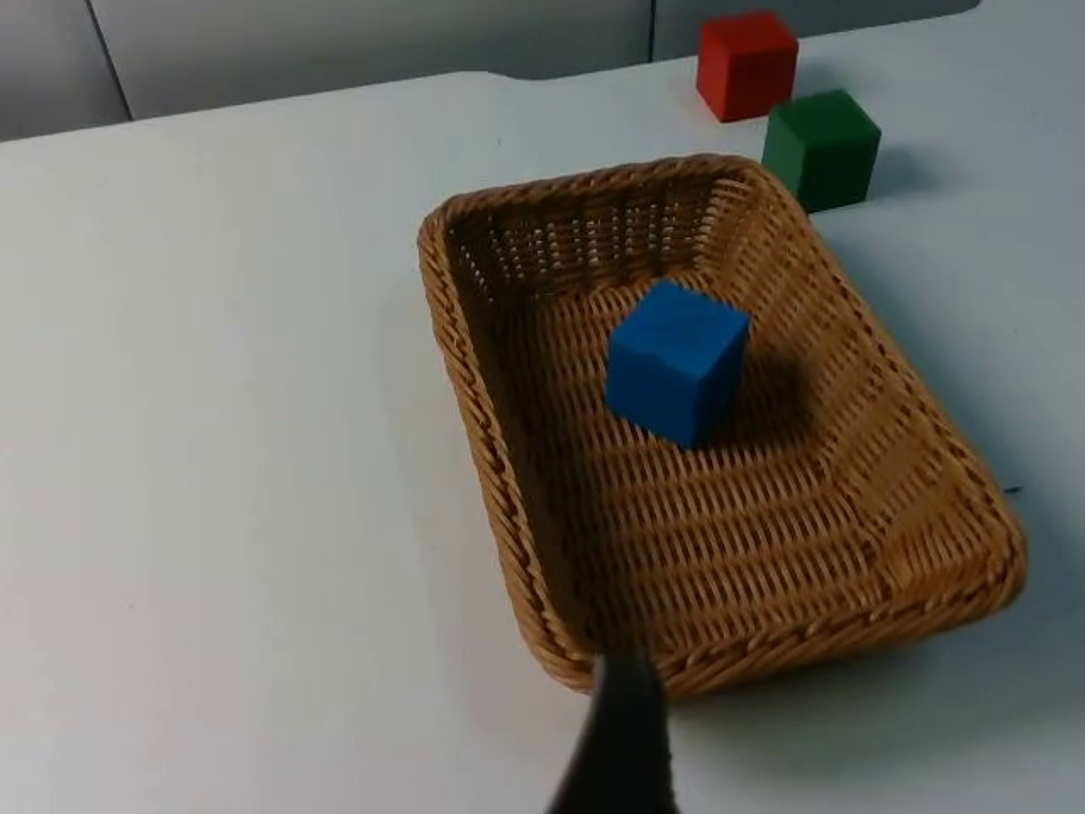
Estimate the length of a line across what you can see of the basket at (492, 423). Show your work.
Physical size ≈ 19.7 cm
Edge pixels: (479, 475), (900, 357)
Size in the image = √((900 - 479)² + (475 - 357)²) = 437 px
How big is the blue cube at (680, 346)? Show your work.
Physical size ≈ 7.1 cm
Edge pixels: (644, 428), (704, 295)
Size in the image = √((704 - 644)² + (428 - 295)²) = 146 px
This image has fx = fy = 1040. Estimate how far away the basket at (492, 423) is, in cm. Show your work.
Distance = focal length · physical size / size in the image = 1040 · 19.7 / 437 = 46.9 cm
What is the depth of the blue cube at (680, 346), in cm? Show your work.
Distance = focal length · physical size / size in the image = 1040 · 7.1 / 146 = 50.6 cm
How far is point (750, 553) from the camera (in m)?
0.469
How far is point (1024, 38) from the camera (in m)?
0.784
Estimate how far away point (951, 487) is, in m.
0.429
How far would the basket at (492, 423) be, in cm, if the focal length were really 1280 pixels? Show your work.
Distance = focal length · physical size / size in the image = 1280 · 19.7 / 437 = 57.7 cm
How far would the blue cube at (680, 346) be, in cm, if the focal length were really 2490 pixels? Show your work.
Distance = focal length · physical size / size in the image = 2490 · 7.1 / 146 = 121.1 cm
